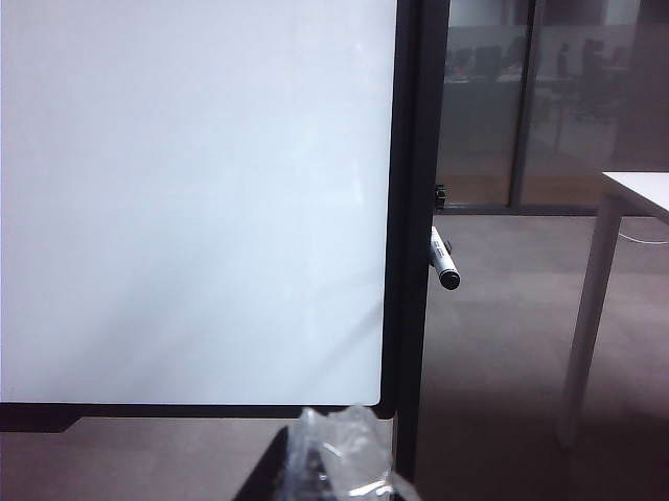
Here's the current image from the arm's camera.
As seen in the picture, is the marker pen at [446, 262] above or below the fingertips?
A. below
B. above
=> B
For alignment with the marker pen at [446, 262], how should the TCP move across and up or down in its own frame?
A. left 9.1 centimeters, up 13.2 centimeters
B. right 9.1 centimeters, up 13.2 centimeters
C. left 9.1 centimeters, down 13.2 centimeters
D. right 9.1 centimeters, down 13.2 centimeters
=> D
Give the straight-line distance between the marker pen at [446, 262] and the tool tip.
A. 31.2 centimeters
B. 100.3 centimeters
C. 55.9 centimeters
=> A
